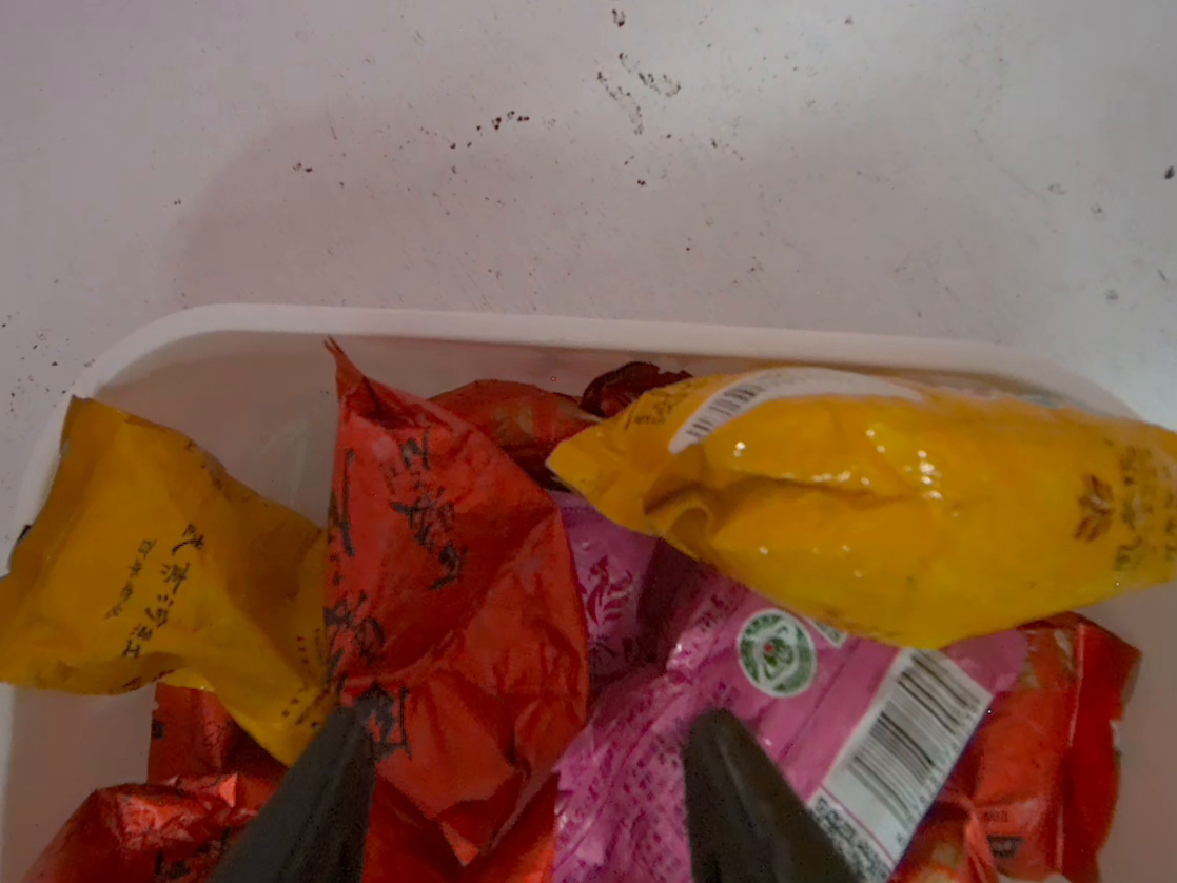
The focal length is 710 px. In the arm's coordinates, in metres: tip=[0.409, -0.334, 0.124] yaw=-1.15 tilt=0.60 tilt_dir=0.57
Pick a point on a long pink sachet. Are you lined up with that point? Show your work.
Long pink sachet: pixel (783, 681)
Going straight down, the gripper lands at: (540, 686)
Offset right in the picture ≈ 0.043 m
Offset up in the picture ≈ -0.002 m
Picture right, in the arm's axes = (cos(yaw), sin(yaw)) = (cos(-1.15), sin(-1.15)) = (0.408, -0.913)
Picture up, in the arm's axes = (-sin(yaw), cos(yaw)) = (0.913, 0.408)
Move = offset right · picture right + offset up · picture up = 0.043 · (0.408, -0.913) + (-0.002) · (0.913, 0.408) = (0.016, -0.040) m
Goal = tip + move = (0.409, -0.334) + (0.016, -0.040) = (0.425, -0.374) m
Length of the move = √(0.016² + (-0.040)²) = 0.043 m
Lined up (within 0.02 m)? 0.043 ≥ 0.02, so no
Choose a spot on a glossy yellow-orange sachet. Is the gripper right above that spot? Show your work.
Glossy yellow-orange sachet: pixel (879, 515)
Going straight down, the gripper lands at: (540, 686)
Offset right in the picture ≈ 0.049 m
Offset up in the picture ≈ 0.029 m
Picture right, in the arm's axes = (cos(yaw), sin(yaw)) = (cos(-1.15), sin(-1.15)) = (0.408, -0.913)
Picture up, in the arm's axes = (-sin(yaw), cos(yaw)) = (0.913, 0.408)
Move = offset right · picture right + offset up · picture up = 0.049 · (0.408, -0.913) + 0.029 · (0.913, 0.408) = (0.046, -0.033) m
Goal = tip + move = (0.409, -0.334) + (0.046, -0.033) = (0.455, -0.367) m
Length of the move = √(0.046² + (-0.033)²) = 0.057 m
Lined up (within 0.02 m)? 0.057 ≥ 0.02, so no
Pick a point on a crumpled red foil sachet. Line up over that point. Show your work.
Crumpled red foil sachet: pixel (452, 585)
Going straight down, the gripper lands at: (540, 686)
Offset right in the picture ≈ -0.016 m
Offset up in the picture ≈ 0.016 m
Picture right, in the arm's axes = (cos(yaw), sin(yaw)) = (cos(-1.15), sin(-1.15)) = (0.408, -0.913)
Picture up, in the arm's axes = (-sin(yaw), cos(yaw)) = (0.913, 0.408)
Move = offset right · picture right + offset up · picture up = -0.016 · (0.408, -0.913) + 0.016 · (0.913, 0.408) = (0.008, 0.021) m
Goal = tip + move = (0.409, -0.334) + (0.008, 0.021) = (0.417, -0.313) m
Length of the move = √(0.008² + 0.021²) = 0.022 m
Lined up before moving (within 0.02 m)? 0.022 ≥ 0.02, so no
